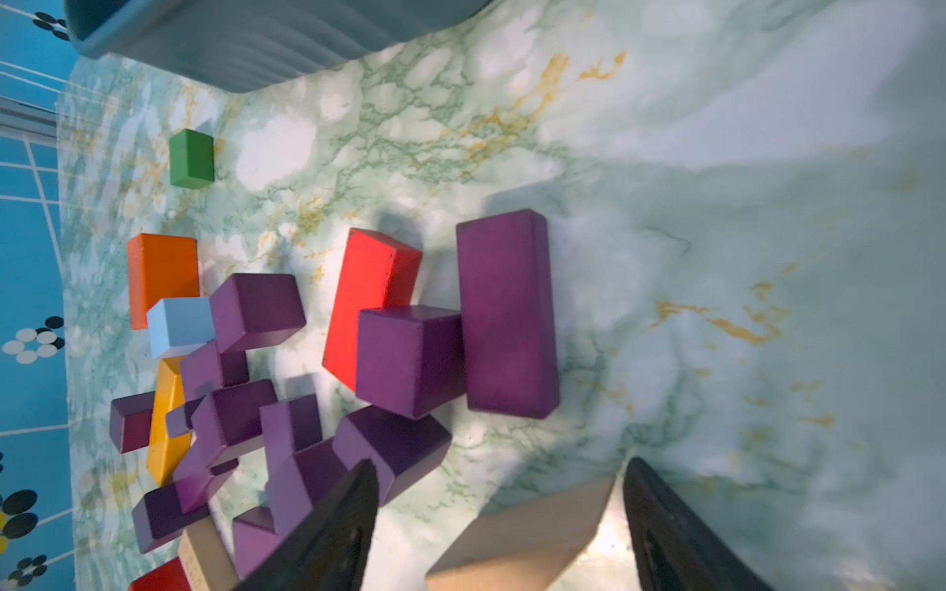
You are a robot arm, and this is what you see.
Relative to the gripper's fingertips, the more distant of the purple cube at pixel (257, 312) and the red block at pixel (379, 263) is the purple cube.
If the robot picked up the red block at pixel (379, 263), it would carry it to the purple bar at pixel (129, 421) by moving it to the left in the frame.
toward the purple bar, the camera-relative depth direction for the red block at pixel (379, 263): farther
Looking at the image, the purple bar is positioned relative to the purple cube at pixel (257, 312) in this vertical direction: down.
